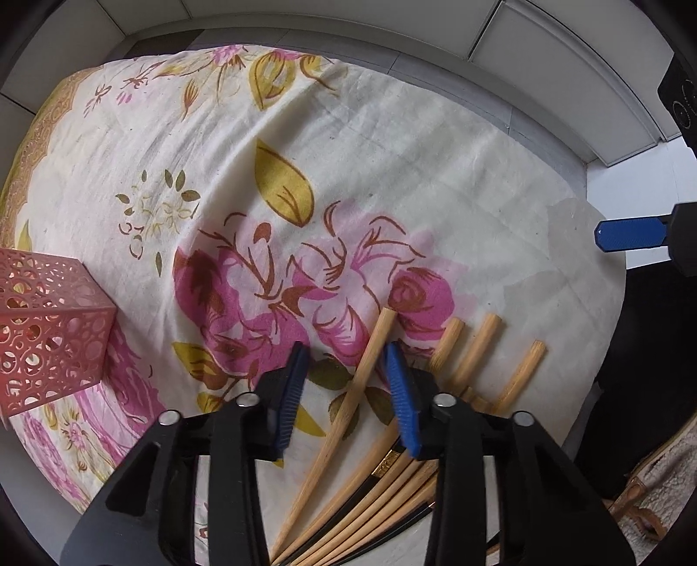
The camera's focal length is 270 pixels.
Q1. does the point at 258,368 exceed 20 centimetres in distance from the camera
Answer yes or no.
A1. No

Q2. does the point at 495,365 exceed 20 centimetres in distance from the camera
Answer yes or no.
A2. No

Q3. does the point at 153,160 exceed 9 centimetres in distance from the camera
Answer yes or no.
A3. Yes

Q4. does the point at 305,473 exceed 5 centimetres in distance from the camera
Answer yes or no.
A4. Yes

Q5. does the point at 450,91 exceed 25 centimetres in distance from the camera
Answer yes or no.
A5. Yes

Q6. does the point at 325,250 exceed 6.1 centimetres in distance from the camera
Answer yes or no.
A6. Yes

